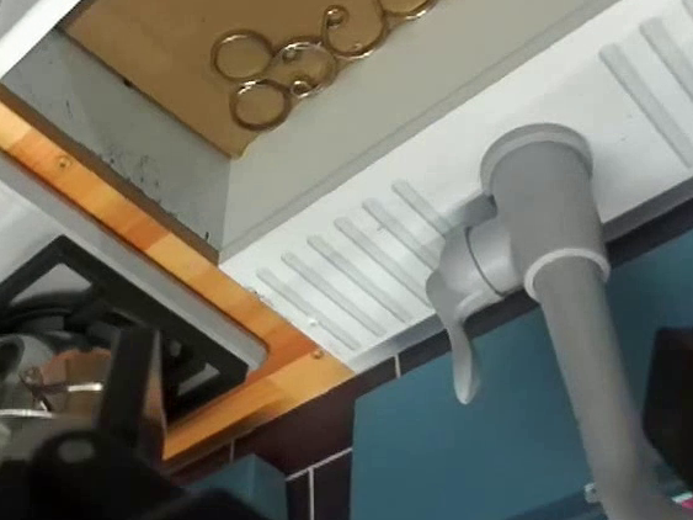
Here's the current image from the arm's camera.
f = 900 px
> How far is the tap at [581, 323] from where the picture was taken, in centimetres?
36.0 centimetres
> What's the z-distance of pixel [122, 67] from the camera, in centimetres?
50.5 centimetres
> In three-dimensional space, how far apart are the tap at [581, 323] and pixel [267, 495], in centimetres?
24.4 centimetres
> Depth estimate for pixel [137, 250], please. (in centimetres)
48.1 centimetres
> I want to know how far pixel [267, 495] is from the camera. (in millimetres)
527 millimetres
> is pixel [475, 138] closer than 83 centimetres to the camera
yes
